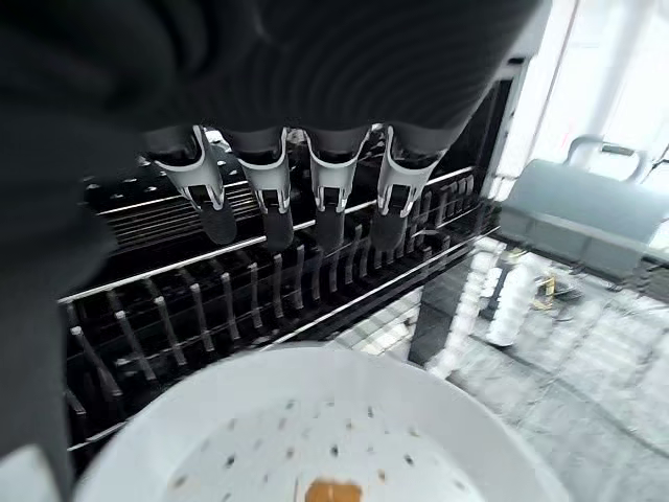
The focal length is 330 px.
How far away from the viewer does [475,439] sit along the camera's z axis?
0.415 feet

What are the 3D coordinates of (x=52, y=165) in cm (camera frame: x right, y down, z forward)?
(-5.3, -2.0, 6.5)

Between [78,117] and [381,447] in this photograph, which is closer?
[78,117]

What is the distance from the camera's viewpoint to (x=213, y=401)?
0.515 feet

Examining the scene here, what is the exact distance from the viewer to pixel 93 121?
0.062m

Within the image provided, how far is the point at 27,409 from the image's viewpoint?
103 millimetres

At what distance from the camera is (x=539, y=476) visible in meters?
0.128

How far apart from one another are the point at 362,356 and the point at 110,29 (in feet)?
0.451

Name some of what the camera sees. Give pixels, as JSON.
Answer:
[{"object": "white plate", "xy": [313, 439]}]

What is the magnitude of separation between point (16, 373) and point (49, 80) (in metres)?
0.082

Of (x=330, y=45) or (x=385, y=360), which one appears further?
(x=385, y=360)

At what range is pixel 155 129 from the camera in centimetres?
7.1

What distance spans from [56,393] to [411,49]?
0.466 ft

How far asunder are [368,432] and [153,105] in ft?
0.432

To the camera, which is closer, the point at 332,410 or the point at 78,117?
the point at 78,117

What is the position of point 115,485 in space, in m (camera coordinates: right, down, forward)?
(-0.076, 0.081, 0.123)

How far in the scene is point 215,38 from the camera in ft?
0.161

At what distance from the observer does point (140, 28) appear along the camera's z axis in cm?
4.7
